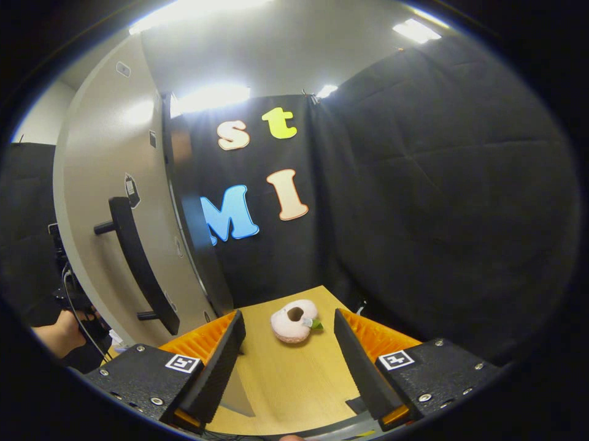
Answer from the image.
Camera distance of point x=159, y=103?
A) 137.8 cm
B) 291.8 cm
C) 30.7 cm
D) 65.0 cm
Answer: C)
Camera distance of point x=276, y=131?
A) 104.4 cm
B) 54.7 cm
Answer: A)
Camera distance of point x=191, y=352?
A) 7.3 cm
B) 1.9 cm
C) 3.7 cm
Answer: A)
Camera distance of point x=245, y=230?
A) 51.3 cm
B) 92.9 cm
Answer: B)
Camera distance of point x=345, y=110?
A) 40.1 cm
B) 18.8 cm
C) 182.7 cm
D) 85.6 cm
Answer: D)
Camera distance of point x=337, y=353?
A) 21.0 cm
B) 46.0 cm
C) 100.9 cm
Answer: B)
